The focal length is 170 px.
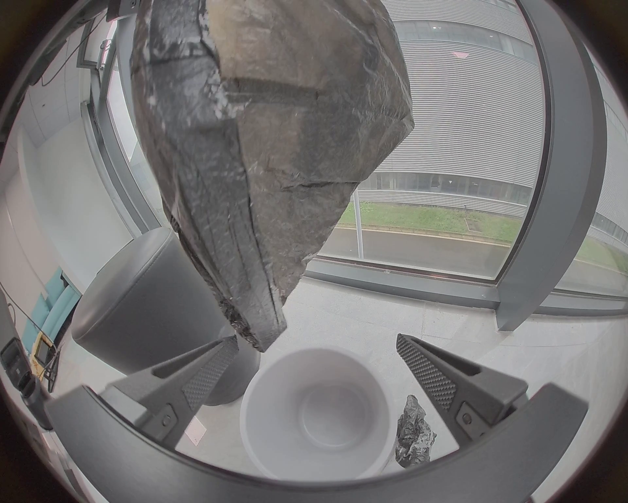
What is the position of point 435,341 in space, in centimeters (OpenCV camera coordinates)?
(34.9, 25.1, 38.6)

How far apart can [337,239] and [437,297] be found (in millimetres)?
394

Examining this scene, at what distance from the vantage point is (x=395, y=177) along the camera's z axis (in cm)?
39.5

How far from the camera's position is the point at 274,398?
0.27 meters

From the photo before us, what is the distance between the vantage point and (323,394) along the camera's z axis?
13.86 inches

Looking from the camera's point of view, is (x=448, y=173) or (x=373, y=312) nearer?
(x=448, y=173)

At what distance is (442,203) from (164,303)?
0.65 metres

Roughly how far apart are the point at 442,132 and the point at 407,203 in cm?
20.5

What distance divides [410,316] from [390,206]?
34.1 cm

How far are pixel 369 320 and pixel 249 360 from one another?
14.71 inches

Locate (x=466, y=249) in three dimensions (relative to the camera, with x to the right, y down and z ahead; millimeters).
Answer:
(463, -12, 405)

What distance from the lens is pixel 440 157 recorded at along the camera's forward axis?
1.013ft

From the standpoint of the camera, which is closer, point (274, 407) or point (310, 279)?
point (274, 407)

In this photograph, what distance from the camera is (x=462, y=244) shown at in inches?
15.95

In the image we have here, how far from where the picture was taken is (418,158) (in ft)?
1.11

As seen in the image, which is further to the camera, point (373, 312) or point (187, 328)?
point (373, 312)

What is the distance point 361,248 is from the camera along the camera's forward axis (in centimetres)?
59.4

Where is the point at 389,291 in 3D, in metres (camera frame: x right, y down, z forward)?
(0.256, 0.130, 0.536)

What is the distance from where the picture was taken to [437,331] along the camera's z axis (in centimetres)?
40.3

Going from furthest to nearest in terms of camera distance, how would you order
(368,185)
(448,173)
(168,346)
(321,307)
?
(321,307) > (368,185) > (448,173) > (168,346)

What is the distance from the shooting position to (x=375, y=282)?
546 millimetres

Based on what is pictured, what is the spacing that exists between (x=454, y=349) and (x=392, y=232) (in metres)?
0.40

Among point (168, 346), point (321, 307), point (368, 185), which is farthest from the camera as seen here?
point (321, 307)
